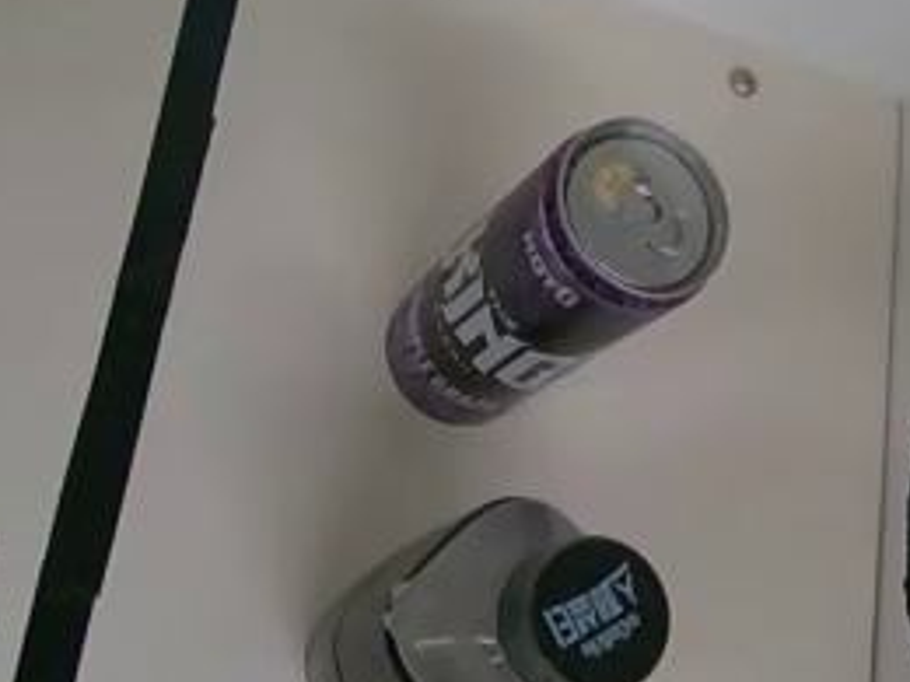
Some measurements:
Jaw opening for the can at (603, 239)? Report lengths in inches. 2.0 inches
